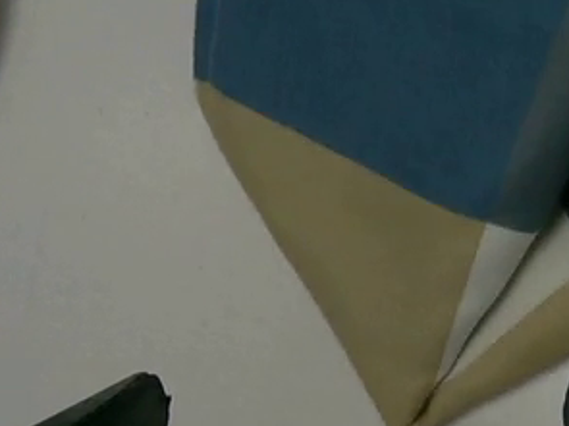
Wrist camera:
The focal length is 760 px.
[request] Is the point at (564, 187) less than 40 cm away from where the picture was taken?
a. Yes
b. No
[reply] a. Yes
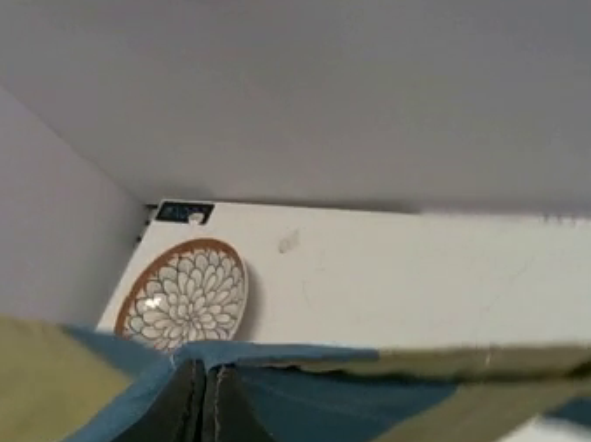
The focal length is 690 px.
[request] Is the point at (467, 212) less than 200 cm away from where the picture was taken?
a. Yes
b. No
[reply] a. Yes
